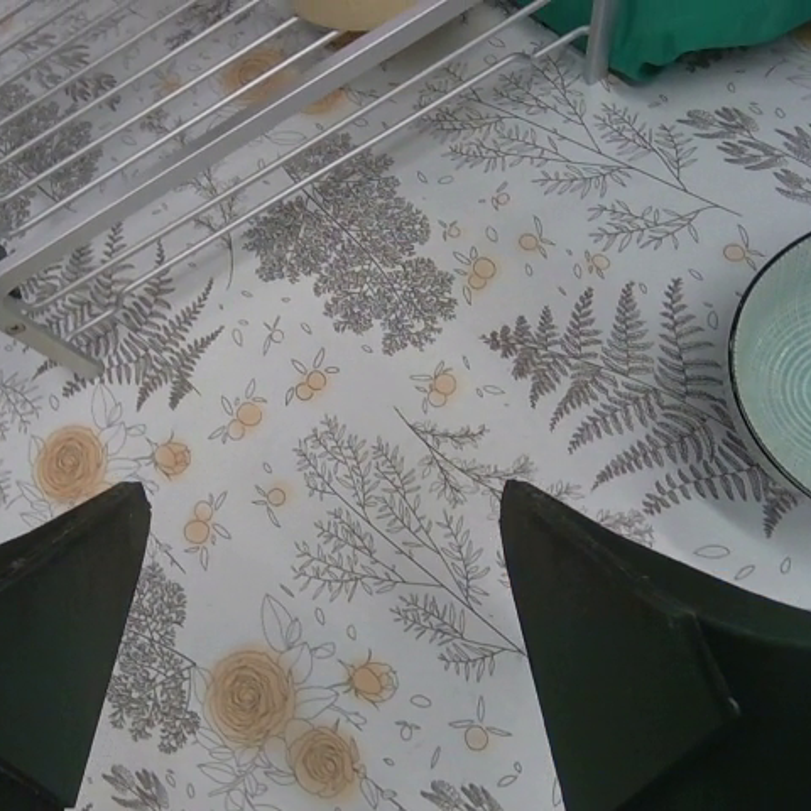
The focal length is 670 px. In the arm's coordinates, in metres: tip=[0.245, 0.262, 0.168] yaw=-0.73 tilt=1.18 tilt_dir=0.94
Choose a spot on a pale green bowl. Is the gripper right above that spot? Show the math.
Pale green bowl: pixel (798, 338)
Where the gripper would land: (404, 556)
Offset right in the image ≈ 0.159 m
Offset up in the image ≈ 0.078 m
Image right, in the arm's axes = (cos(yaw), sin(yaw)) = (cos(-0.73), sin(-0.73)) = (0.745, -0.667)
Image up, in the arm's axes = (-sin(yaw), cos(yaw)) = (0.667, 0.745)
Move = offset right · image right + offset up · image up = 0.159 · (0.745, -0.667) + 0.078 · (0.667, 0.745) = (0.170, -0.048) m
Target = tip + move = (0.245, 0.262) + (0.170, -0.048) = (0.415, 0.214) m
Length of the move = √(0.170² + (-0.048)²) = 0.177 m
Lined up (within 0.02 m)? 0.177 ≥ 0.02, so no
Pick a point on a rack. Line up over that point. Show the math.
Rack: pixel (75, 117)
Where the gripper would land: (404, 556)
Offset right in the image ≈ -0.188 m
Offset up in the image ≈ 0.258 m
Image right, in the arm's axes = (cos(yaw), sin(yaw)) = (cos(-0.73), sin(-0.73)) = (0.745, -0.667)
Image up, in the arm's axes = (-sin(yaw), cos(yaw)) = (0.667, 0.745)
Move = offset right · image right + offset up · image up = -0.188 · (0.745, -0.667) + 0.258 · (0.667, 0.745) = (0.032, 0.318) m
Target = tip + move = (0.245, 0.262) + (0.032, 0.318) = (0.277, 0.580) m
Length of the move = √(0.032² + 0.318²) = 0.320 m
Lined up before moving (within 0.02 m)? 0.320 ≥ 0.02, so no
